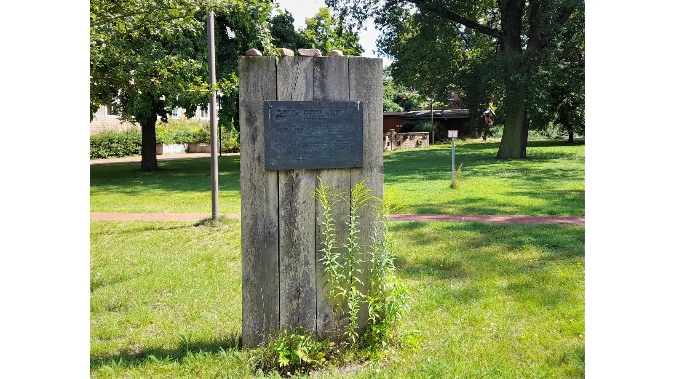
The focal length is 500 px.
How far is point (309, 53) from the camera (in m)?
3.46
